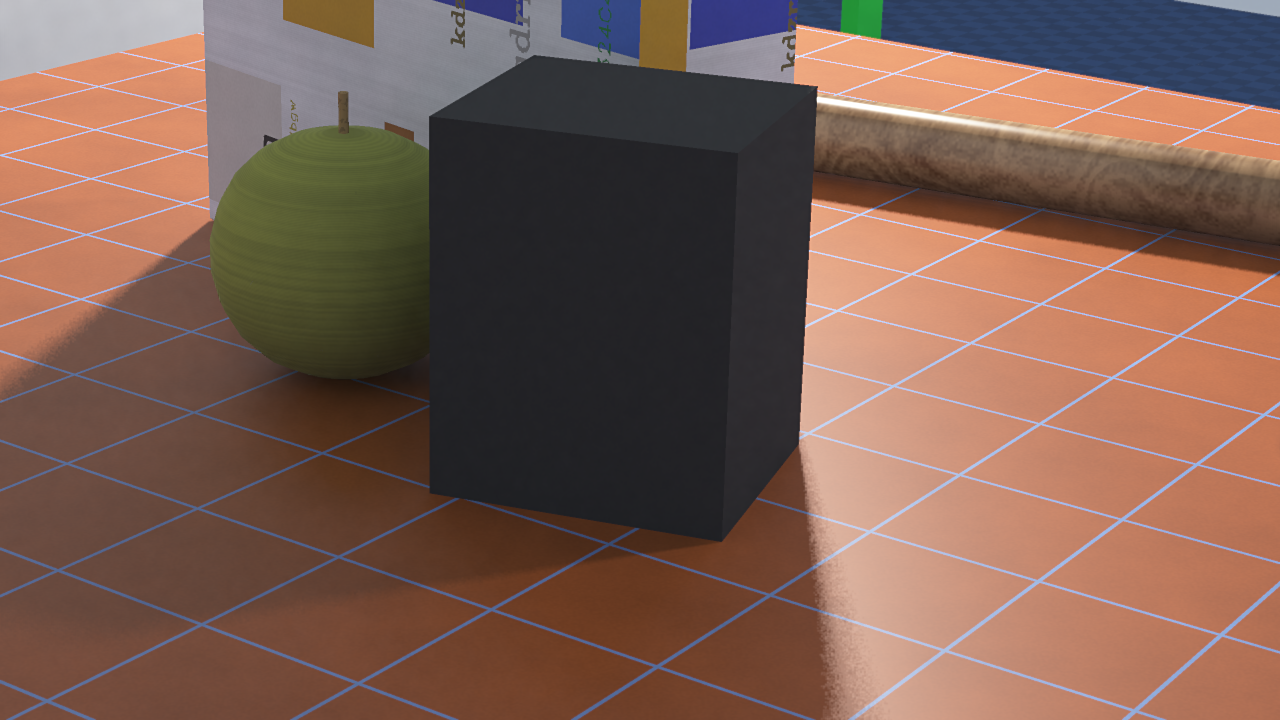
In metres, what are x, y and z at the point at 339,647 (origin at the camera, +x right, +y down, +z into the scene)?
(-0.059, 0.056, 0.506)

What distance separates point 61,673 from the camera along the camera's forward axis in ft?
1.616

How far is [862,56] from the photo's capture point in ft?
3.230

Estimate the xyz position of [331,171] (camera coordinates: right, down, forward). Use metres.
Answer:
(-0.074, -0.045, 0.616)

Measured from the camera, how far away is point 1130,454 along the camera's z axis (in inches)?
24.10

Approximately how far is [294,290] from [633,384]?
0.103 meters

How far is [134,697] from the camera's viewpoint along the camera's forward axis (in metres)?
0.484

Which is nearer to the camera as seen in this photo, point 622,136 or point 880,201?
point 622,136

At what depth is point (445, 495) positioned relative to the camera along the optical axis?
0.577 meters

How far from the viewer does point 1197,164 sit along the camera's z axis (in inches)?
30.19

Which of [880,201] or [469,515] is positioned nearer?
[469,515]

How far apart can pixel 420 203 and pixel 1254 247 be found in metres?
0.280

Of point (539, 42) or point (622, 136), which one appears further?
point (539, 42)

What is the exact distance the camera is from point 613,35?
61.4 cm

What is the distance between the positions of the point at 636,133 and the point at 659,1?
7.7 centimetres

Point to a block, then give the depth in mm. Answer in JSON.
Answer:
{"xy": [618, 291], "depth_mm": 547}

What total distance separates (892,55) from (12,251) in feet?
1.261

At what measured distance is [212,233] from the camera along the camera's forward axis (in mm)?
633
